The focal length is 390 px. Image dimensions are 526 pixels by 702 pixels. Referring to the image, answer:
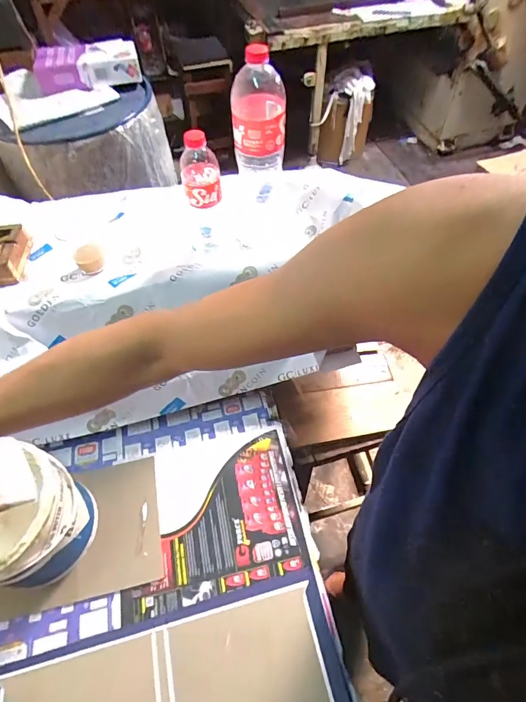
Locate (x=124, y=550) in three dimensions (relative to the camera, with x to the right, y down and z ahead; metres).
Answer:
(-0.234, 0.336, 0.651)

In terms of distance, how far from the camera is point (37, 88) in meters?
1.406

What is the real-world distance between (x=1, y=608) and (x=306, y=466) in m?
0.592

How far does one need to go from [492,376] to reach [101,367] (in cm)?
29.6

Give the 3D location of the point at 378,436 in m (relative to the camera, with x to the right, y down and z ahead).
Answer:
(0.271, 0.200, 0.908)

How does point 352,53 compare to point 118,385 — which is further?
point 352,53

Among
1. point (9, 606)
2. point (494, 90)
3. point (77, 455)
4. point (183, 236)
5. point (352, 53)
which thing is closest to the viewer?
point (9, 606)

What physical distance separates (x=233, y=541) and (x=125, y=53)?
1.670m

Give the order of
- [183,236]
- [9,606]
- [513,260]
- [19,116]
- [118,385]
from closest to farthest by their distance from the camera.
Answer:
1. [513,260]
2. [118,385]
3. [9,606]
4. [183,236]
5. [19,116]

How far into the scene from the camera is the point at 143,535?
2.181 feet

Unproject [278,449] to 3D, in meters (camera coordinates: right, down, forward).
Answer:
(0.029, 0.189, 0.742)

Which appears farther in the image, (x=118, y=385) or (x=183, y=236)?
(x=183, y=236)

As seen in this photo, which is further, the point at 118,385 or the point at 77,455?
the point at 77,455

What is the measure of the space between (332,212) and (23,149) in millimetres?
1073

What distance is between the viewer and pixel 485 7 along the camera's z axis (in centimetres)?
183.3

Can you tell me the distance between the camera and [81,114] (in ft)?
4.231

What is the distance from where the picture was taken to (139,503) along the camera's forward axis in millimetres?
694

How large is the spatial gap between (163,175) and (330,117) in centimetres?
136.7

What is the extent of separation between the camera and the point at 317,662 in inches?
19.61

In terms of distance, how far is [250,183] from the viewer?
84.3cm

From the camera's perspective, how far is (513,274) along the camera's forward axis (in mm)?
179

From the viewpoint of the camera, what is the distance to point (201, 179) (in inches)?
26.63

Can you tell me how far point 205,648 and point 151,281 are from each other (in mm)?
547
